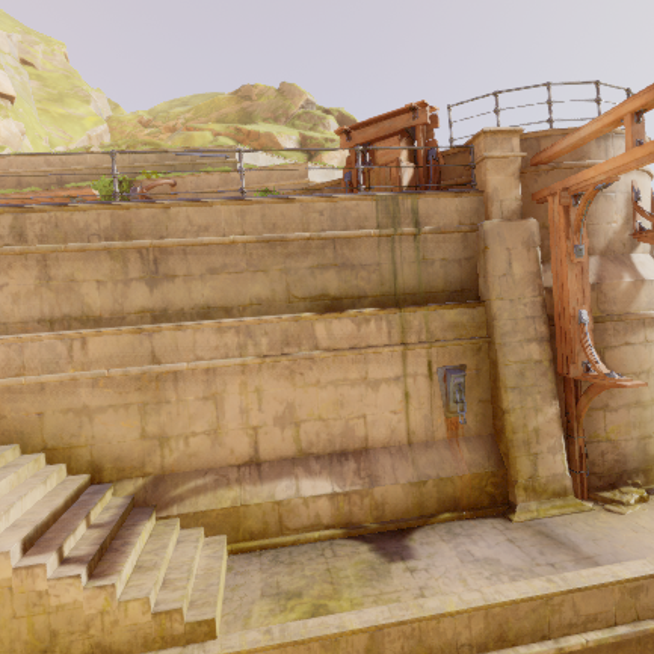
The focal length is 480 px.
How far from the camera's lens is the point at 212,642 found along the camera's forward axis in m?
5.78

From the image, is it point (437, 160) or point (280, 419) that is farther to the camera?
point (437, 160)

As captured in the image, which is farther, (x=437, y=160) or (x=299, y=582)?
(x=437, y=160)

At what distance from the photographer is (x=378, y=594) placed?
6.52 metres

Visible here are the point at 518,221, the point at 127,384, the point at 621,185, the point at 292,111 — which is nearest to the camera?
the point at 127,384

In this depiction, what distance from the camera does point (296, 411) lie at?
8.56 metres

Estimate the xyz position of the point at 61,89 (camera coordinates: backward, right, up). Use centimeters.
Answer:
(-2656, -1451, 1299)

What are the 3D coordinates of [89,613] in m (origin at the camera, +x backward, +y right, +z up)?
(-5.62, -2.71, -3.27)

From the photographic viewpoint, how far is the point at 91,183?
1616cm

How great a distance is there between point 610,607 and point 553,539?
1235mm

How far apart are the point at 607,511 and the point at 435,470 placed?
3034 millimetres

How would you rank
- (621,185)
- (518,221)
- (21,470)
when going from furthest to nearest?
1. (621,185)
2. (518,221)
3. (21,470)

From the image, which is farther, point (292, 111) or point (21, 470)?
point (292, 111)

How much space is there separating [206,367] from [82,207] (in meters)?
3.37

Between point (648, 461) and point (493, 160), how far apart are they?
6.53m

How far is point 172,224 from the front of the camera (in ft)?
27.5

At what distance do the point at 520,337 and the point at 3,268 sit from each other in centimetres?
892

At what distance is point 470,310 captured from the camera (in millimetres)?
8998

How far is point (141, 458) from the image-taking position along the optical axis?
820cm

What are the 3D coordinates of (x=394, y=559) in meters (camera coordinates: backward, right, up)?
(-7.37, 1.04, -3.53)

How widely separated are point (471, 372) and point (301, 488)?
377 centimetres

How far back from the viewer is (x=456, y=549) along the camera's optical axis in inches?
296

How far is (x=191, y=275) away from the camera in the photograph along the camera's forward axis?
8439 millimetres
